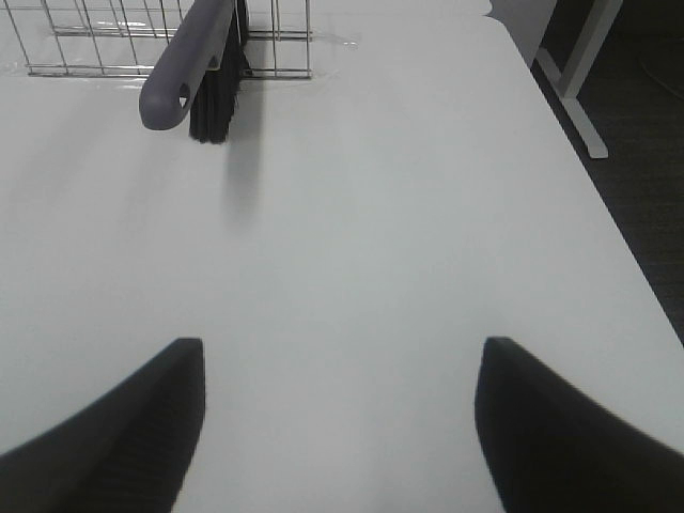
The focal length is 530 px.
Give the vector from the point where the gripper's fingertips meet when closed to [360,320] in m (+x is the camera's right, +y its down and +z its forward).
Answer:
(0.014, 0.031, 0.282)

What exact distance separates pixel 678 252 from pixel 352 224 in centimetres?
113.4

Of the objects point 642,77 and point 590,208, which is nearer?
point 590,208

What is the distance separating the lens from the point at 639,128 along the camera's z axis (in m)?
1.568

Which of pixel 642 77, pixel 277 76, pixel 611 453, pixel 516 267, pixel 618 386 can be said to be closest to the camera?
pixel 611 453

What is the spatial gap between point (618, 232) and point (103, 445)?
48.9 cm

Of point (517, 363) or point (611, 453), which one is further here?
point (517, 363)

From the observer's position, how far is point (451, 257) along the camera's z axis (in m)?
0.446

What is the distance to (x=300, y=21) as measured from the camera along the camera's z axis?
664 mm

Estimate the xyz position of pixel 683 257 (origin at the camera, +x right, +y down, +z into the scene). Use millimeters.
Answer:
(803, 45, 1271)

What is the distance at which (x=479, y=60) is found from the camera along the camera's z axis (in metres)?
0.636

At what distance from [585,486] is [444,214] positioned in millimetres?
408

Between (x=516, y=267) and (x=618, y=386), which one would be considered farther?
(x=516, y=267)

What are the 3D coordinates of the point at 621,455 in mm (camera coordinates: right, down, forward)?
(38, 30, 74)

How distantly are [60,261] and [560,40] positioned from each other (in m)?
1.906

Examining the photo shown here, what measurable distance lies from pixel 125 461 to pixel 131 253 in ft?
1.232

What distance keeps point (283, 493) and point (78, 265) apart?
23.3 centimetres

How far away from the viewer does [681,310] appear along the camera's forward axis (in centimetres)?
117.4

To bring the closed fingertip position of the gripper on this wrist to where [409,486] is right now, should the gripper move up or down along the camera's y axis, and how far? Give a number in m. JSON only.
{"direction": "down", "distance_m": 0.122}

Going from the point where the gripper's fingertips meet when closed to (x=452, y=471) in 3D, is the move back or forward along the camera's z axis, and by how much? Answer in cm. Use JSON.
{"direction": "forward", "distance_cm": 21.9}

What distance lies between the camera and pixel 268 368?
1.228ft

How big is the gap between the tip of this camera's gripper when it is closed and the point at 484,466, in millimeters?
265

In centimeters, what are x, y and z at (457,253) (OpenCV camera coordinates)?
(9.7, 1.3, 44.8)

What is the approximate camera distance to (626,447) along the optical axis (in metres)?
0.076

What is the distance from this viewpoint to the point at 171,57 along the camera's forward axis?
12.83 inches

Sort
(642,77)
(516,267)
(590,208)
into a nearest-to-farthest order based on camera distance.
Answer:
1. (516,267)
2. (590,208)
3. (642,77)

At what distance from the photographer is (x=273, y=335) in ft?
1.280
